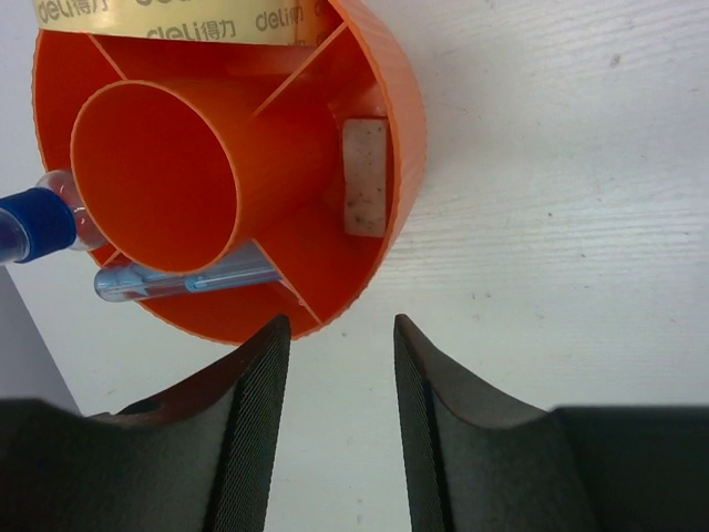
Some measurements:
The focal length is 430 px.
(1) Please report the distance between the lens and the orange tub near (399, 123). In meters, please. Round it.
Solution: 0.13 meters.
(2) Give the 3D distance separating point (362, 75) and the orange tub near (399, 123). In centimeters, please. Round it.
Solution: 7 centimeters.
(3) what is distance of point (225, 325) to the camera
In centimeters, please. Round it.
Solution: 19 centimeters.
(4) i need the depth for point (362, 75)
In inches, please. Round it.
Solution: 7 inches.
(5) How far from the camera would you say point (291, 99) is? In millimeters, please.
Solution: 151 millimeters.
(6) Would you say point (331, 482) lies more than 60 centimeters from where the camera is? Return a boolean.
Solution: False
